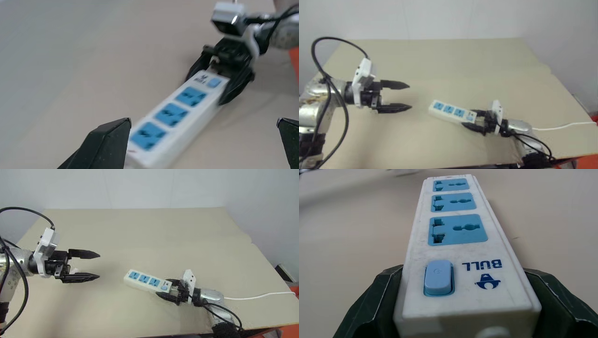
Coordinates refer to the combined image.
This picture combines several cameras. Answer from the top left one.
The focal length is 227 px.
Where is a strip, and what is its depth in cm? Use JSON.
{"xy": [173, 124], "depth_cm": 27.4}
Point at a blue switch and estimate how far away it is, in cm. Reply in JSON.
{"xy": [214, 82], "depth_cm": 32.4}
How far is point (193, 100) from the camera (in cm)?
30.2
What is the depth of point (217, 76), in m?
0.332
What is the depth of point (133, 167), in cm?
25.2
